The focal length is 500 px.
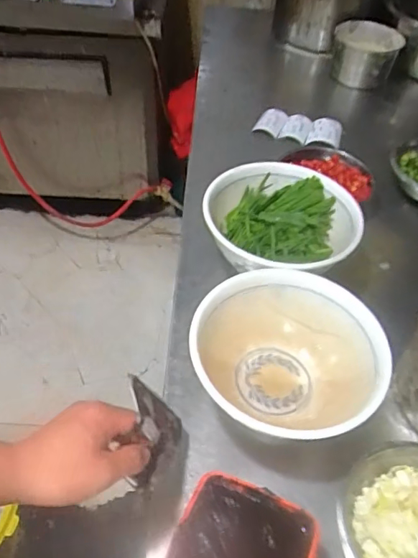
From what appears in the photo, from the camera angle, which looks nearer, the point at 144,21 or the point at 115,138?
the point at 144,21

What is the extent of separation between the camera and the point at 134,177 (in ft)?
5.666

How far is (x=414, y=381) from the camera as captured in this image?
58.0 centimetres

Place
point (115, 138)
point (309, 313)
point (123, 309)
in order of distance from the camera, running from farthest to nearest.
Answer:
point (123, 309) → point (115, 138) → point (309, 313)

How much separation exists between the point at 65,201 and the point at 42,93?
0.422 metres

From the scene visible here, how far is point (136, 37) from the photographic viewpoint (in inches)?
53.67

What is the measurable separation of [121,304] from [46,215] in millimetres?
470

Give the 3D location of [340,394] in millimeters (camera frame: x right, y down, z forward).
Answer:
(147, 129, 557)

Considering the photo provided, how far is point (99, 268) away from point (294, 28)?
100.1cm

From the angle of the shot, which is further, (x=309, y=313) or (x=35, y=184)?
(x=35, y=184)

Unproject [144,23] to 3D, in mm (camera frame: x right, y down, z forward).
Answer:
(-164, -650, 1289)

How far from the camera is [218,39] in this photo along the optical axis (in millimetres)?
1327

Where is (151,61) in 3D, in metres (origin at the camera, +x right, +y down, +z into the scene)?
(-0.165, -0.626, 1.455)

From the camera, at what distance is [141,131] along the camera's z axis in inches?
60.55

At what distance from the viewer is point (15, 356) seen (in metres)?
1.588

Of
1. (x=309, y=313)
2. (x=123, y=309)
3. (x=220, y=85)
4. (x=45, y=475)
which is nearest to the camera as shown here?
(x=45, y=475)

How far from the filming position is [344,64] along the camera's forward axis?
1.104 m

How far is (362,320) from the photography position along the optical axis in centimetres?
57.0

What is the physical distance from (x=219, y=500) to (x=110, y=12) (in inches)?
49.08

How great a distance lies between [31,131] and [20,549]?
119.2 centimetres

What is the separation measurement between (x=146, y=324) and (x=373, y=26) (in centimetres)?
108.0

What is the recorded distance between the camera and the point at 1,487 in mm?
352

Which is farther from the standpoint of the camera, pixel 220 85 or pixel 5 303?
pixel 5 303
